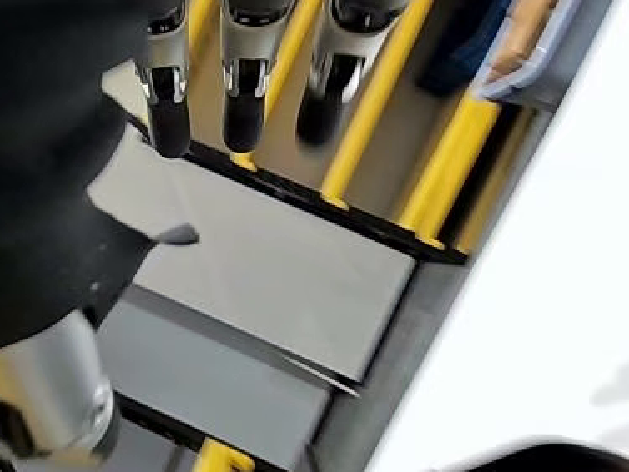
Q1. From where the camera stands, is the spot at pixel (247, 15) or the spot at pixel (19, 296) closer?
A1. the spot at pixel (19, 296)

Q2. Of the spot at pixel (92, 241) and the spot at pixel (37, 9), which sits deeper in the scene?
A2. the spot at pixel (92, 241)

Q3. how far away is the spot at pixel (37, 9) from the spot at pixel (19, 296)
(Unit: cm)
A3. 5.5 cm

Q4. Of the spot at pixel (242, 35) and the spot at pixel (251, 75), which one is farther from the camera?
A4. the spot at pixel (251, 75)

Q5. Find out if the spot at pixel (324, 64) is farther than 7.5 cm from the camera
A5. yes

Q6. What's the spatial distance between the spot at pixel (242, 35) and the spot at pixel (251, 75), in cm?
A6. 2.5 cm

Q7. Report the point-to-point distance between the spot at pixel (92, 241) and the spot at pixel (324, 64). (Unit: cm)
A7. 7.8 cm

